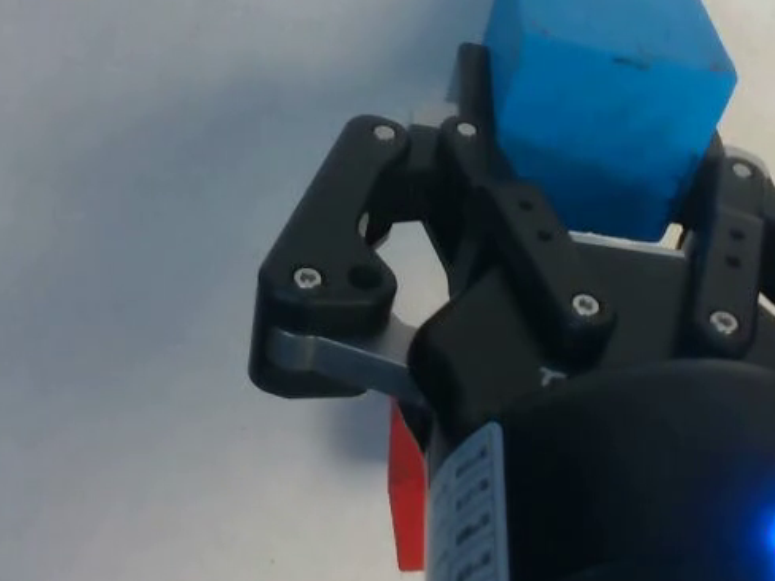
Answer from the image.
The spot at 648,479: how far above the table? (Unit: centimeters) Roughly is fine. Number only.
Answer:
18
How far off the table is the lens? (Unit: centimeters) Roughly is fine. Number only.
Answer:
25
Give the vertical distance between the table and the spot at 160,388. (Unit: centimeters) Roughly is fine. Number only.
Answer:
0
